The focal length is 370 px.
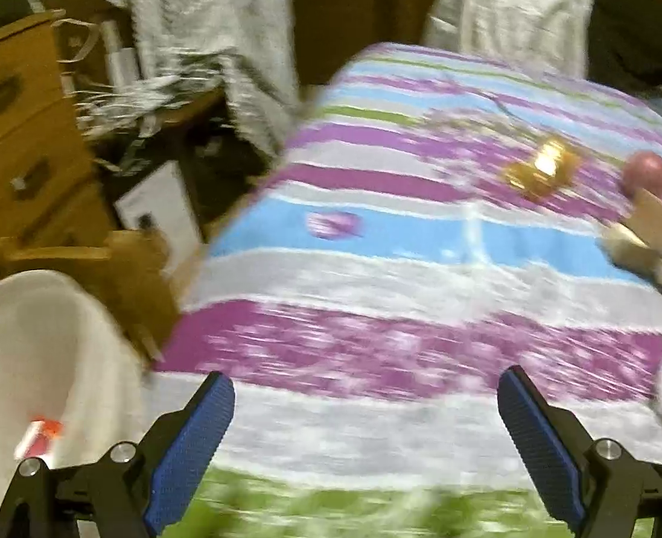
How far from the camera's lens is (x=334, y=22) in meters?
2.097

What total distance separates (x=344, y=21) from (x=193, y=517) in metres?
2.641

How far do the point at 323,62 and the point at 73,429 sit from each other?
2.640m

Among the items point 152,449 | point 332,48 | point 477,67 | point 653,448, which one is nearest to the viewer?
point 152,449

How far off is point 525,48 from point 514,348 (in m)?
1.559

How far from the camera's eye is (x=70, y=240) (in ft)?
2.194

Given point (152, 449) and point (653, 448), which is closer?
point (152, 449)

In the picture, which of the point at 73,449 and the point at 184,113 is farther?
the point at 184,113

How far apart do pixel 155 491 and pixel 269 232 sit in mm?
250

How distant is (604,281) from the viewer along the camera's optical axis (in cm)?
24.4

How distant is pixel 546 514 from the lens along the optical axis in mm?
124

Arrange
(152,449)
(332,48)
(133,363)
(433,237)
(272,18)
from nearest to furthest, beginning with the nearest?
1. (152,449)
2. (133,363)
3. (433,237)
4. (272,18)
5. (332,48)

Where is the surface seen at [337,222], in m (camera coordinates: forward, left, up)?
(0.305, -0.005, 0.038)

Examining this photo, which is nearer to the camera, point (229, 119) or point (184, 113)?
point (184, 113)

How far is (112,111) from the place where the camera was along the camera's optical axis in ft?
2.820

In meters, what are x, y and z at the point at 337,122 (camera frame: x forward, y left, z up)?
(0.475, -0.005, 0.198)

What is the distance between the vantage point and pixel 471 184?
1.175 feet

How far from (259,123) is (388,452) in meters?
1.284

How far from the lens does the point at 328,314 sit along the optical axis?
230mm

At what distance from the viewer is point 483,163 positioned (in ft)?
1.294

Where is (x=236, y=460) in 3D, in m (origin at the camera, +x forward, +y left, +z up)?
(0.157, 0.047, -0.091)

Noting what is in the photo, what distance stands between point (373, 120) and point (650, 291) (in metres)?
0.405

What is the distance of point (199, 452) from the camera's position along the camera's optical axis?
0.283 ft
